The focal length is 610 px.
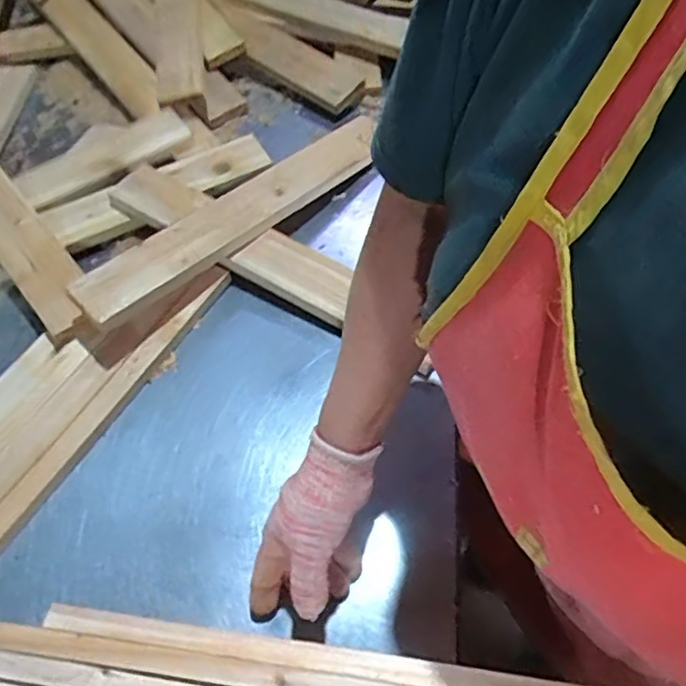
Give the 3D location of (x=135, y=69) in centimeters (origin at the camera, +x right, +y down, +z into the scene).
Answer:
(-39.2, -51.6, 114.7)

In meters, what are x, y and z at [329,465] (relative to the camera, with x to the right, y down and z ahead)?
(-0.010, 0.097, 0.481)

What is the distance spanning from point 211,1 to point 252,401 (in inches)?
29.50

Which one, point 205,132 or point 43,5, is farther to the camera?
point 43,5

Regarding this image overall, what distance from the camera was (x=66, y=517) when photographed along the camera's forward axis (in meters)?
0.61

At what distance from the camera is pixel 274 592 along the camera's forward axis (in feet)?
1.73

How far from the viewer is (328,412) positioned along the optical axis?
19.65 inches

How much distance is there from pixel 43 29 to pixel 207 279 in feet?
2.50

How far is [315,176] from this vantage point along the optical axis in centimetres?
81.5

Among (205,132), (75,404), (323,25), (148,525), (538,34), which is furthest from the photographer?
(323,25)

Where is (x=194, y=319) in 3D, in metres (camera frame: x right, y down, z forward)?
(-0.179, -0.028, 0.735)

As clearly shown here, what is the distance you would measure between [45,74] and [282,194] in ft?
2.01

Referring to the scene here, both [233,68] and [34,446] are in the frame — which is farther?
[233,68]

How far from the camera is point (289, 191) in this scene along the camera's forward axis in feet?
2.60

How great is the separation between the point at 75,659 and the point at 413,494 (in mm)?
319

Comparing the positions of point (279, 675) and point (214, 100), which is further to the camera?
point (214, 100)

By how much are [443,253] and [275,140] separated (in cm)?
67.3

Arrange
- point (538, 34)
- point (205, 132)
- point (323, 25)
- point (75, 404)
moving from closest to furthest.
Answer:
point (538, 34)
point (75, 404)
point (205, 132)
point (323, 25)

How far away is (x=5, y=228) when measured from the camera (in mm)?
774

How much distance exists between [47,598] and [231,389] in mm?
267

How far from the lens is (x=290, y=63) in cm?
101.8

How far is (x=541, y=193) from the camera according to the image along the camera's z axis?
23.8 centimetres

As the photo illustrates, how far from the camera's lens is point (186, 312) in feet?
2.37
